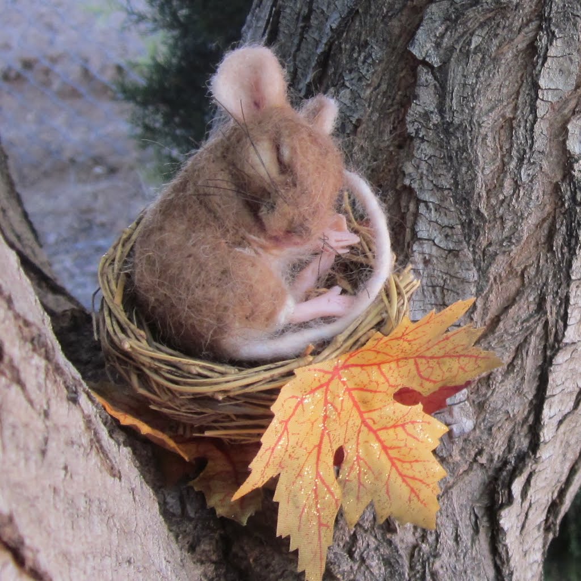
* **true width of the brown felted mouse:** 7.9cm
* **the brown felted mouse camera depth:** 32.6cm
